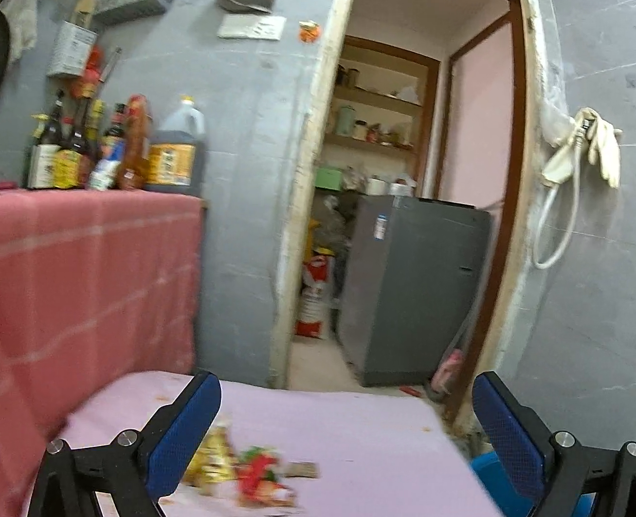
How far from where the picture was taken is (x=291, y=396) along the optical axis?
0.37 metres

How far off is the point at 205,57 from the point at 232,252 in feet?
1.79

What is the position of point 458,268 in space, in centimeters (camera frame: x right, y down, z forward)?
(60.3, 3.6, 118.6)

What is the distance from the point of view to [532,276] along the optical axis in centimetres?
79.8

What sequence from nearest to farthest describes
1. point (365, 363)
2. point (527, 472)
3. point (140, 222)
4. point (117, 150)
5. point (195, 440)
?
1. point (527, 472)
2. point (195, 440)
3. point (140, 222)
4. point (117, 150)
5. point (365, 363)

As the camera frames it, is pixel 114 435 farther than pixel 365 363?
No

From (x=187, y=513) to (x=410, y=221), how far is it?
1.13 m

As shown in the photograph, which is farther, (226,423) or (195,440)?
(226,423)

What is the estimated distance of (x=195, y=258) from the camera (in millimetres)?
640

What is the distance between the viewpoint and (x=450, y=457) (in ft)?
0.86

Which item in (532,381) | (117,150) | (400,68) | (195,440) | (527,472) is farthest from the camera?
(400,68)

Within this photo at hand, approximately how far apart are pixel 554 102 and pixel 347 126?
56.18 inches

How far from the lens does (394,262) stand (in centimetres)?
114.2

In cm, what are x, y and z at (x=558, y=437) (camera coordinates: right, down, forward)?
(6.5, 4.7, 5.0)

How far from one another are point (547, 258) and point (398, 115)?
1622 millimetres

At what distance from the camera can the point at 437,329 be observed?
1.22m

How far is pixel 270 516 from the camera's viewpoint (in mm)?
171

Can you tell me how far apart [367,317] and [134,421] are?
42.94 inches

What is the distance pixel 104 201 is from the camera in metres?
0.27

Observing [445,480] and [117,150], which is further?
[117,150]

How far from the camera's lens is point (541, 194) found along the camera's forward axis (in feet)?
2.46

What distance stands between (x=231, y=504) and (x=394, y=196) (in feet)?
3.59

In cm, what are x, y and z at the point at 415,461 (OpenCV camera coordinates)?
(10.2, 21.7, 25.5)
